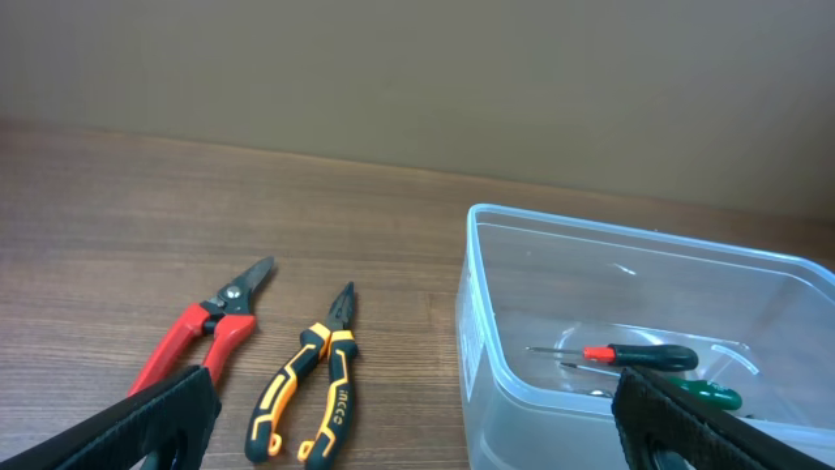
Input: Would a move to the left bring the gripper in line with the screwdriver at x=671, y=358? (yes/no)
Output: No.
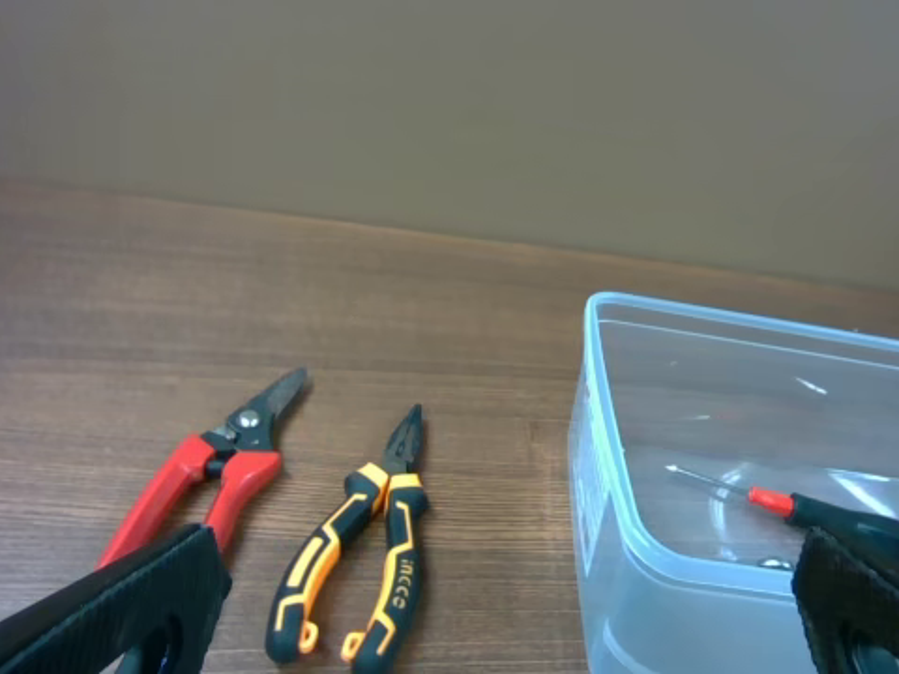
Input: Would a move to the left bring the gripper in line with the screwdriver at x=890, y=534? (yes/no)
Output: No.
